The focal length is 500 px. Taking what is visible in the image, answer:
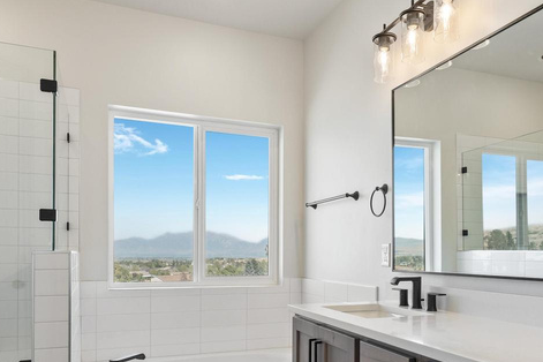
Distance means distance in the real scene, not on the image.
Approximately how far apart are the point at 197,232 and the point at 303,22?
1.60m

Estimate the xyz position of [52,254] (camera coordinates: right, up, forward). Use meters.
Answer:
(-0.94, -0.33, 2.23)

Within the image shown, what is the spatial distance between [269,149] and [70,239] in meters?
1.48

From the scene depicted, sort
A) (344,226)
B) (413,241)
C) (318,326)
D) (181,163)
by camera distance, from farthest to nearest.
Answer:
(181,163)
(344,226)
(413,241)
(318,326)

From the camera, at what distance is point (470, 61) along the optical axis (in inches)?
79.1

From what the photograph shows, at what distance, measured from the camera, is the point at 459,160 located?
6.69ft

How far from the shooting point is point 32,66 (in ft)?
8.57

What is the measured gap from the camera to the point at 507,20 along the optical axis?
1852 millimetres

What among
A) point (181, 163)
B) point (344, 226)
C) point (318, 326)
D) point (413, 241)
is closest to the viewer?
point (318, 326)

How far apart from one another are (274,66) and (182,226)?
1316 mm

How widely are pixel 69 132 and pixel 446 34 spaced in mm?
2229

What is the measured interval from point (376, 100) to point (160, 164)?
5.16 ft

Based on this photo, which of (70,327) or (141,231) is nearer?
(70,327)

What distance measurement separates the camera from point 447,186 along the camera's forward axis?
2.10m

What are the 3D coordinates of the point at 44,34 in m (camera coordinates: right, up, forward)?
(-1.33, 0.84, 3.26)

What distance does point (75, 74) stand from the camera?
3283 mm

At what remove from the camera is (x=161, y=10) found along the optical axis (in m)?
3.46

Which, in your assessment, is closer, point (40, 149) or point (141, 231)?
point (40, 149)

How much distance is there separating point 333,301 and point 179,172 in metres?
1.40

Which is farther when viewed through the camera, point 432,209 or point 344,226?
point 344,226

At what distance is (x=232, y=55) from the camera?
3.62 metres

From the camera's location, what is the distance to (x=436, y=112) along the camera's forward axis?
218cm

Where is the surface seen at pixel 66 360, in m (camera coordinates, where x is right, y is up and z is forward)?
(-0.89, -0.79, 2.17)
